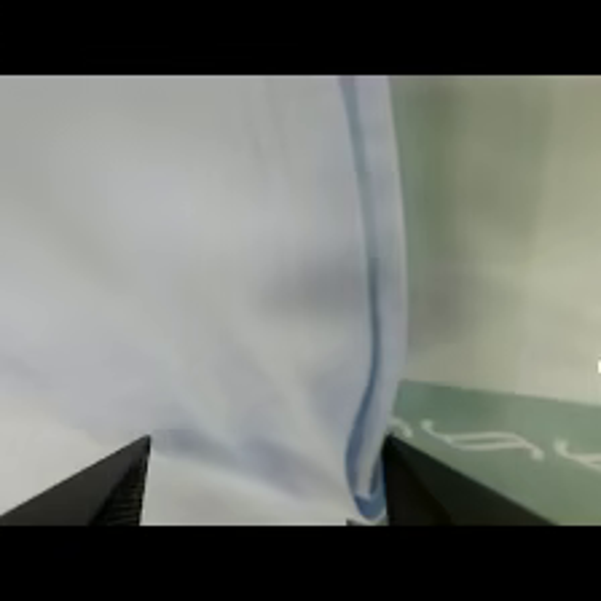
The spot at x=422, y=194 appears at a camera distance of 147 millimeters.
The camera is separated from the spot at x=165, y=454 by 261 millimeters.
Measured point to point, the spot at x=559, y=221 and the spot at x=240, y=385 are 115 millimeters apart.
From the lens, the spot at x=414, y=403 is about 190 millimeters away.
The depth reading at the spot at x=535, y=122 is 128 millimeters.
